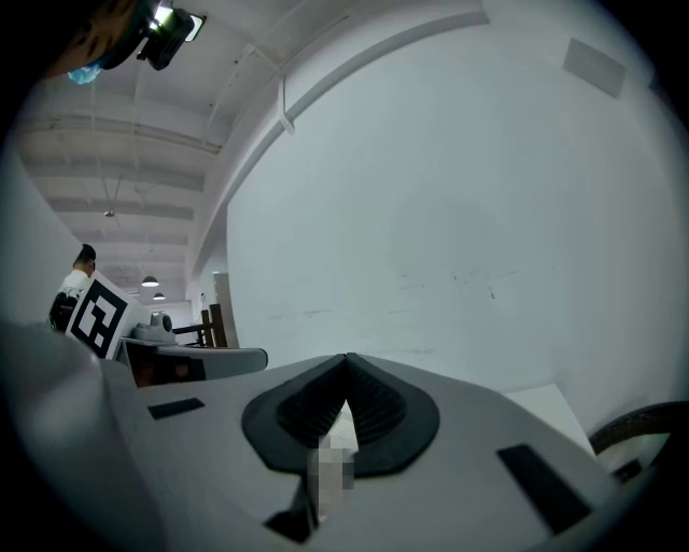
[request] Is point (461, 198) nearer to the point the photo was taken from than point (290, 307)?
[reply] yes
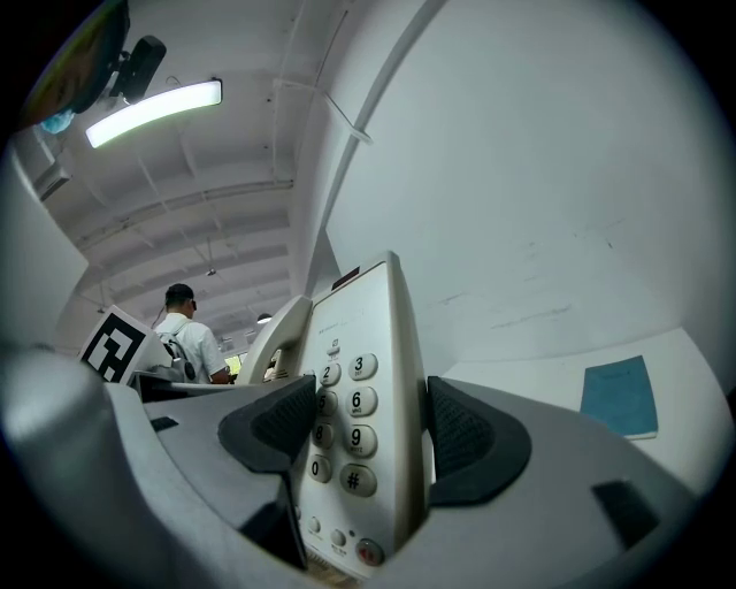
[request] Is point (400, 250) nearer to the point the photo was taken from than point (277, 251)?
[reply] yes
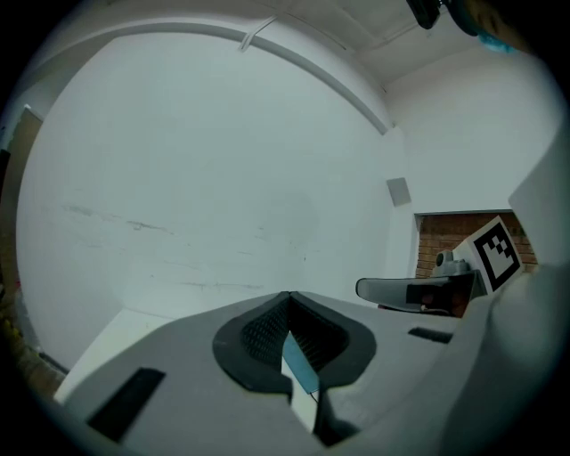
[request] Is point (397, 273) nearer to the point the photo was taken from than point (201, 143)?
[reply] no
